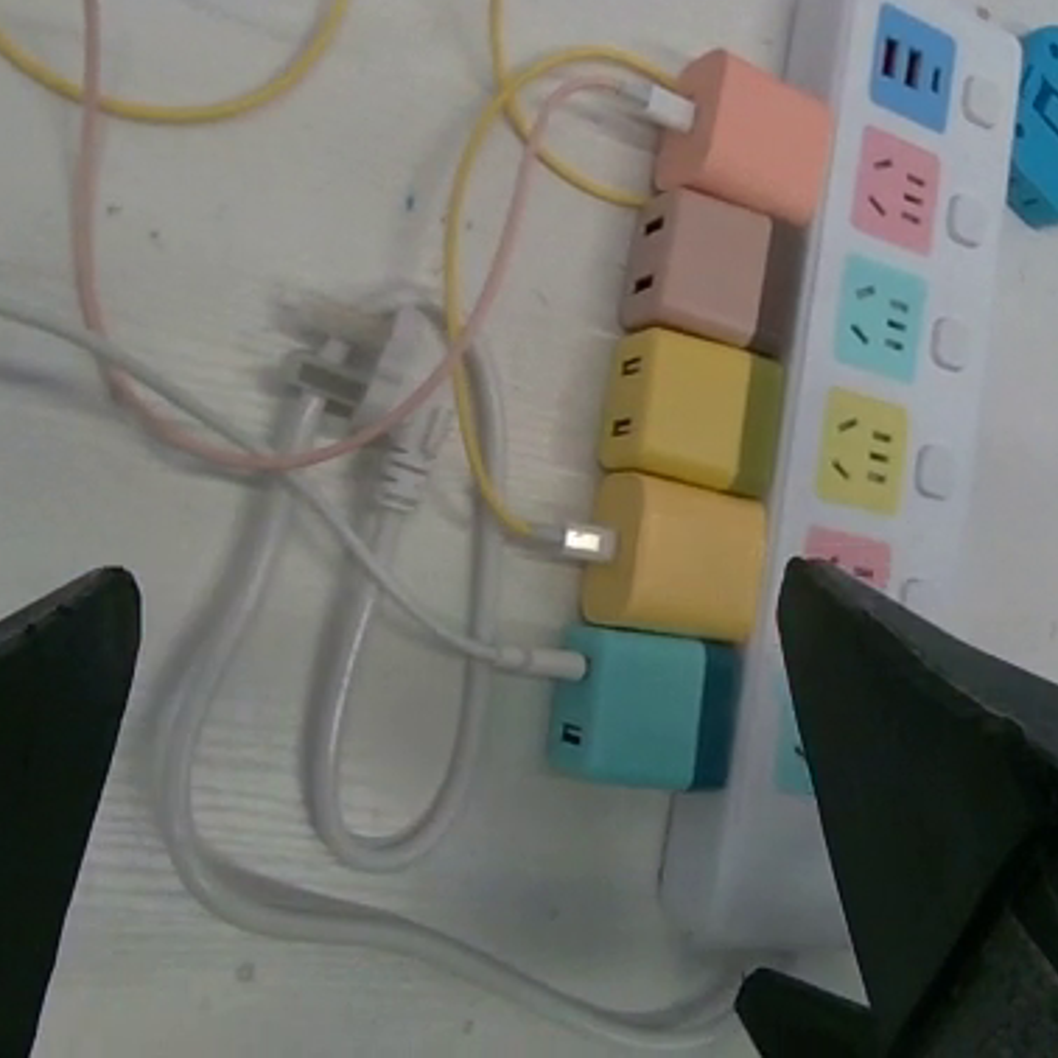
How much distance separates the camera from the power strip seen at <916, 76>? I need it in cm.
Estimated at 34.5 cm.
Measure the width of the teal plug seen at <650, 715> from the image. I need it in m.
roughly 0.049 m
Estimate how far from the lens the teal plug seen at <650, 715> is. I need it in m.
Somewhere near 0.289 m.
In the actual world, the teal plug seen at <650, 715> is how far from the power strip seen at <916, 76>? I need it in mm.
Just about 214 mm.
